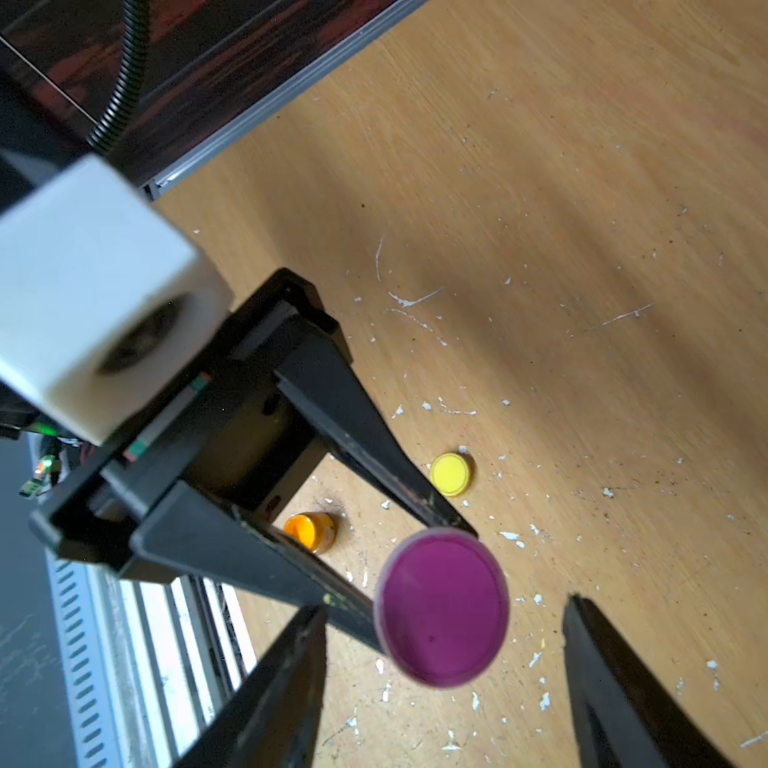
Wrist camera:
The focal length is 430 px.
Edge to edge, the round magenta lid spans 32 mm.
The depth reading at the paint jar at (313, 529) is 347 mm.
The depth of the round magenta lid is 102 mm.
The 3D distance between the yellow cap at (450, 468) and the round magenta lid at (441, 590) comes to 252 mm.
